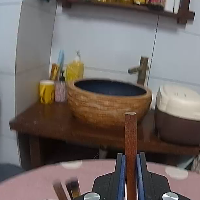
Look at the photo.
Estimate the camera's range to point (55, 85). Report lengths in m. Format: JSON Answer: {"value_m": 1.062}
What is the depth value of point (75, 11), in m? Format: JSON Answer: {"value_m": 1.088}
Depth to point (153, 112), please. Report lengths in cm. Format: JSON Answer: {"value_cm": 105.3}
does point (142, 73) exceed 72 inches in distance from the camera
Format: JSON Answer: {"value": false}
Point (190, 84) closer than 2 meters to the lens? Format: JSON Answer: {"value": true}
